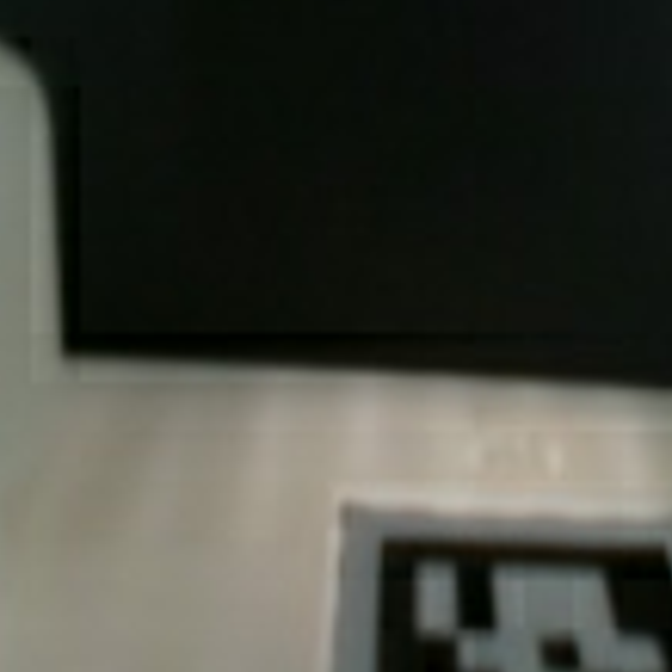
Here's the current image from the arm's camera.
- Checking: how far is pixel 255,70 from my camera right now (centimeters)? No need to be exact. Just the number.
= 8
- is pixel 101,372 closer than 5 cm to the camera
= No
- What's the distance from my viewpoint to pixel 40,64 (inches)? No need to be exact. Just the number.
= 3
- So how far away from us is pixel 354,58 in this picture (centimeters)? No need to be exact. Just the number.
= 8
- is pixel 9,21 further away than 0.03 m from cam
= Yes
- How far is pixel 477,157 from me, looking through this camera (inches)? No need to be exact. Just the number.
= 3
